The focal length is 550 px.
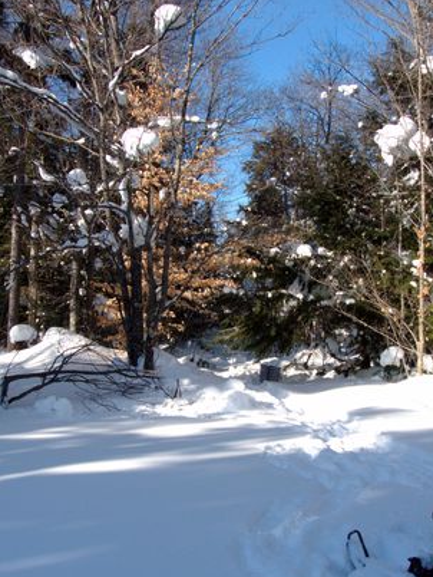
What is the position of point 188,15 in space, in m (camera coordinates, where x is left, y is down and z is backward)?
(0.49, -4.84, -10.02)

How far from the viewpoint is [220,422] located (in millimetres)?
6614

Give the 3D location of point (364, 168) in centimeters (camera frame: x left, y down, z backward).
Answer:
(-377, -303, -1406)

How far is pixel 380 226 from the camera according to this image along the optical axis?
1382 cm

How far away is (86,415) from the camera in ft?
23.9

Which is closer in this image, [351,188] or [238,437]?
[238,437]

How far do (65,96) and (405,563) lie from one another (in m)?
13.1

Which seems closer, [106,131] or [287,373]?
[106,131]

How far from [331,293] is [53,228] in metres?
8.13

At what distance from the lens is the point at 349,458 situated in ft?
17.1

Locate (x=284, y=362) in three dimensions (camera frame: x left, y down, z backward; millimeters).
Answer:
(-2090, 2270, -16799)

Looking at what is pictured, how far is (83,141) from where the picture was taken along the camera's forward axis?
1183cm

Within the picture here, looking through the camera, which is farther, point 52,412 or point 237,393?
point 237,393

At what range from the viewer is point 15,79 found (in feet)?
32.7

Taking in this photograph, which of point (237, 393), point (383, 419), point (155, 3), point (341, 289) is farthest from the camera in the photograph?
point (341, 289)

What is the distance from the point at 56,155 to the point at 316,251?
7.53 meters

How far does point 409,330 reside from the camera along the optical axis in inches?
451

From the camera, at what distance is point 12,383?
8.76 metres

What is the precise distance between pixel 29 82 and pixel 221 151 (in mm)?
4745

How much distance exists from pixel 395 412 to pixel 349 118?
13.3 m

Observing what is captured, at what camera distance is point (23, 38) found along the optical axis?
487 inches

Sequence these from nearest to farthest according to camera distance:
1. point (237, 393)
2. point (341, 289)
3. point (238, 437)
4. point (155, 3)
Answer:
point (238, 437)
point (237, 393)
point (155, 3)
point (341, 289)

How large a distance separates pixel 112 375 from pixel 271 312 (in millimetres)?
6473
